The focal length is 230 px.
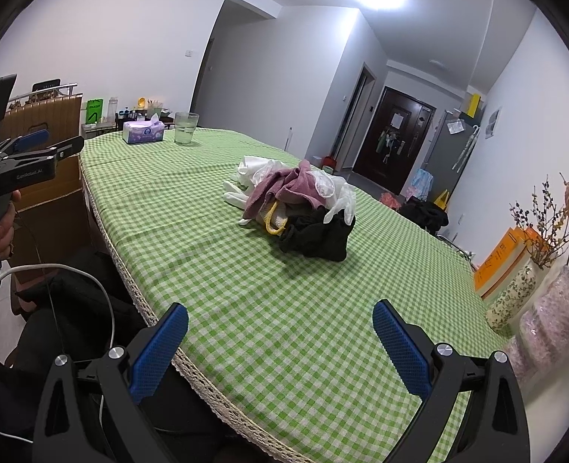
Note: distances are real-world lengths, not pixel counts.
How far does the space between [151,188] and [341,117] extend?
11.921 ft

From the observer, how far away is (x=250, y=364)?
0.638 feet

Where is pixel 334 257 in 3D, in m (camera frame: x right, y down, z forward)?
(0.086, 0.044, 0.383)

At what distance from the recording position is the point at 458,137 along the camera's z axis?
221.6 cm

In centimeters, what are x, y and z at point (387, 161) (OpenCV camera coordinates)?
(224.0, -152.8, 447.0)

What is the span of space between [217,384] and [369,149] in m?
5.233

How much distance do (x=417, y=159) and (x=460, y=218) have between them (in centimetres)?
315.2

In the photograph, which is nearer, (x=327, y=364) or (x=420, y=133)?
(x=327, y=364)

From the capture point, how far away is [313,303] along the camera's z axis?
291mm

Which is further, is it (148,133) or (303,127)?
(303,127)

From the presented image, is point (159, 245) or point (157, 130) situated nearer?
point (159, 245)

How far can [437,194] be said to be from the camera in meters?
2.619

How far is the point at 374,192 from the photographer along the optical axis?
4063 mm

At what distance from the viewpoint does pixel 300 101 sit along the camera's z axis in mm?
2876

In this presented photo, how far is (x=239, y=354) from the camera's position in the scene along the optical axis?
0.200 m

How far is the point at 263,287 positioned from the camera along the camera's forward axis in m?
0.288

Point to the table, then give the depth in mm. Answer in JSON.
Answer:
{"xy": [208, 251], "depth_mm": 311}

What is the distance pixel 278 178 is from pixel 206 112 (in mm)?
4424
